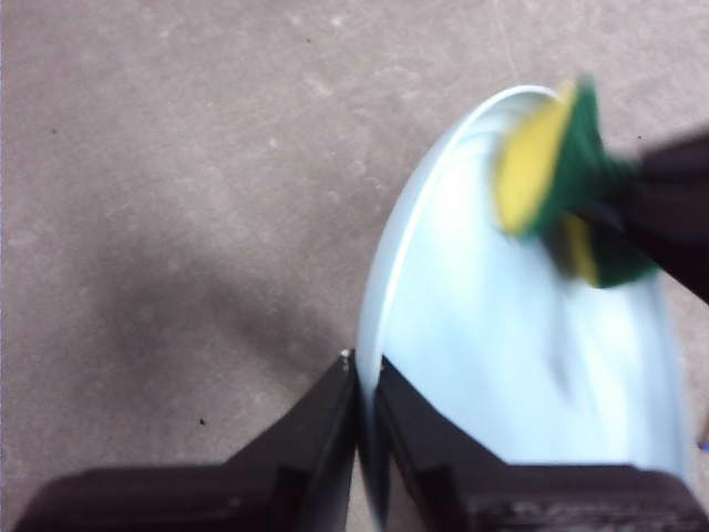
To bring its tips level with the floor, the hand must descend 0.20 m.
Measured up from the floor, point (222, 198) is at 0.00 m.
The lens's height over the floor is 0.33 m.
